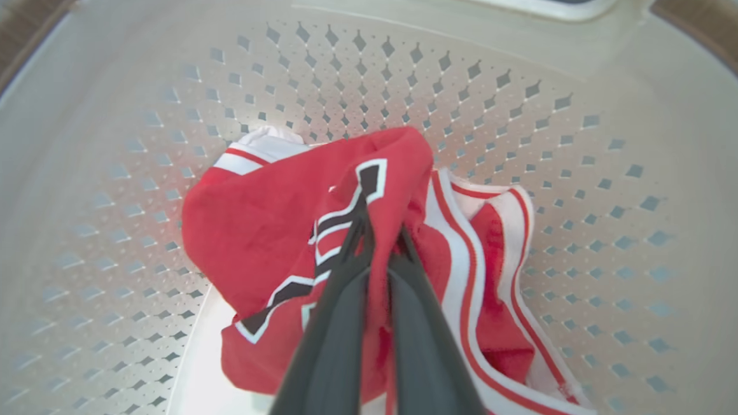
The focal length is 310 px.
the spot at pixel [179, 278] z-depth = 0.16 m
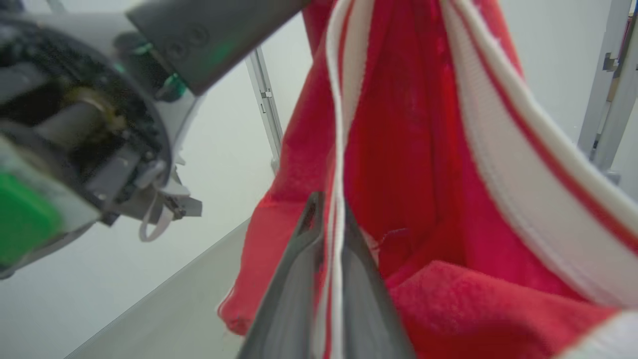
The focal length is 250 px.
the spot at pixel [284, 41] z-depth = 0.84 m
